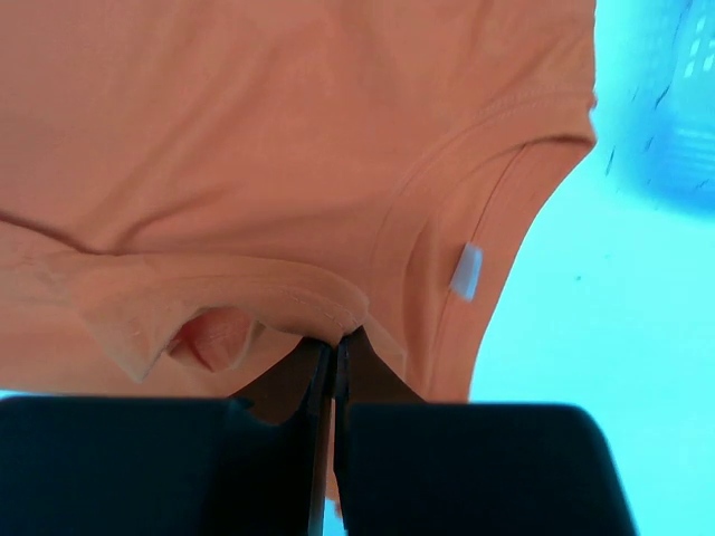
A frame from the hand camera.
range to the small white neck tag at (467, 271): 201 mm.
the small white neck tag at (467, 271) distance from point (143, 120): 156 mm.
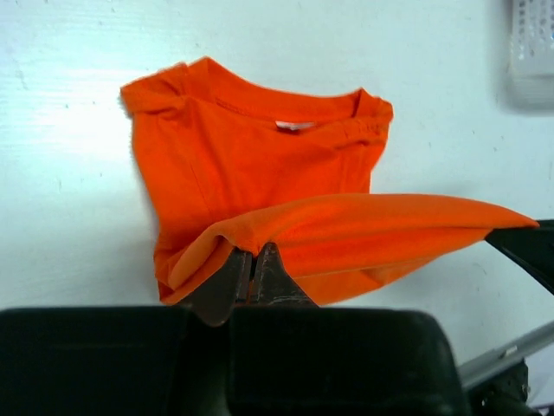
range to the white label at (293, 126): 328 mm.
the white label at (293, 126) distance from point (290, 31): 89 mm.
